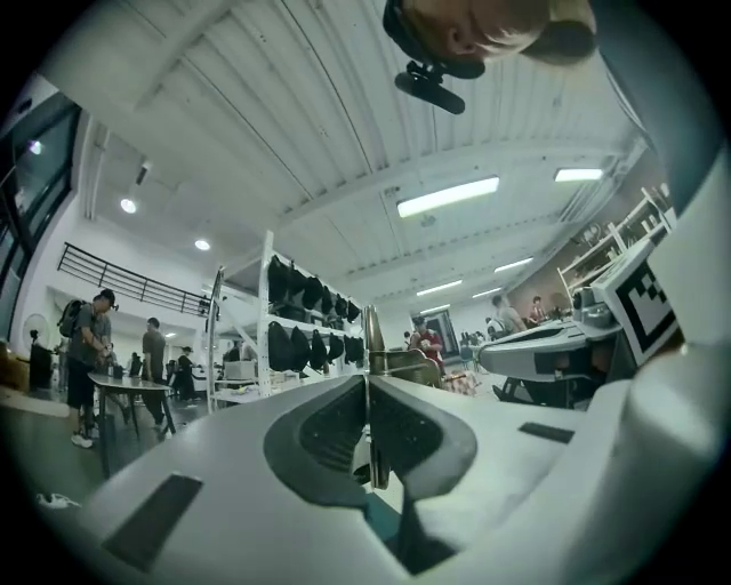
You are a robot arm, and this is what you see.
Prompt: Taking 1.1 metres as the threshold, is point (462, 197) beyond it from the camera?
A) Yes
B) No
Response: A

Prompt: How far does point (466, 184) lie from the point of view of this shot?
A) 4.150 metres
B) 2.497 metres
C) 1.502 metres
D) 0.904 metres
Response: C

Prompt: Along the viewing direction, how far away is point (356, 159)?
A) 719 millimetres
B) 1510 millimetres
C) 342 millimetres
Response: B

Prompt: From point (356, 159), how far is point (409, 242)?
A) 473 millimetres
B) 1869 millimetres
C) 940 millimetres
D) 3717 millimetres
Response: B

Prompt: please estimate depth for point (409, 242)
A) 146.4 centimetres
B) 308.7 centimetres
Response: B

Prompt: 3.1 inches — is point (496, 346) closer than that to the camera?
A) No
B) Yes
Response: A

